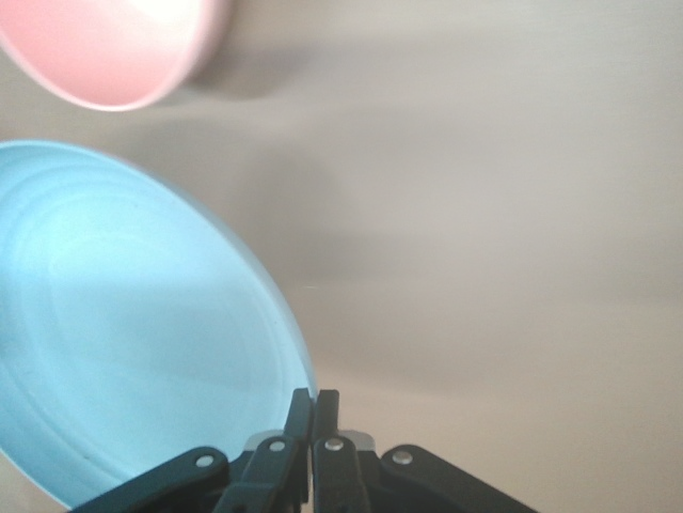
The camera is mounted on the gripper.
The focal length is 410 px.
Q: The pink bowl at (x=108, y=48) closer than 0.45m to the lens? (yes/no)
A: yes
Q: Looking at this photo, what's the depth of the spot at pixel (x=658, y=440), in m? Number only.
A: 0.279
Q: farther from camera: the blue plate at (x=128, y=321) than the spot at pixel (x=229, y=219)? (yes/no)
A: no
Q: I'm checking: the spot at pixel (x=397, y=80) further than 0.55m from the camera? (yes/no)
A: no
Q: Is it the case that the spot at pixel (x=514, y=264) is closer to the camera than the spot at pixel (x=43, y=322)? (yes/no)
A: no
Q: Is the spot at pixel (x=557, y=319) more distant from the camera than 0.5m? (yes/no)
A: no
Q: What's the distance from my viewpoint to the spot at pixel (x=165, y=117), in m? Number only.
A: 0.268
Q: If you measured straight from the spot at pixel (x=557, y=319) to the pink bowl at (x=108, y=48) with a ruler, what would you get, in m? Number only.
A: 0.312
